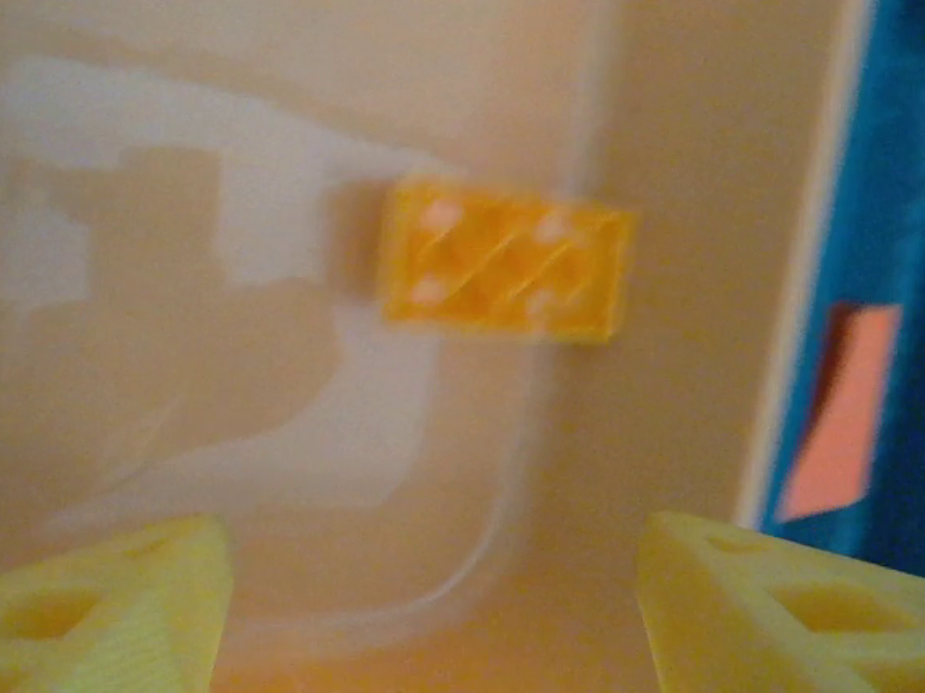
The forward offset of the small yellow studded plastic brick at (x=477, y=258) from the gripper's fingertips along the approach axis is sixty millimetres.
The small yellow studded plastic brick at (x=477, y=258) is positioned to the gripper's right.
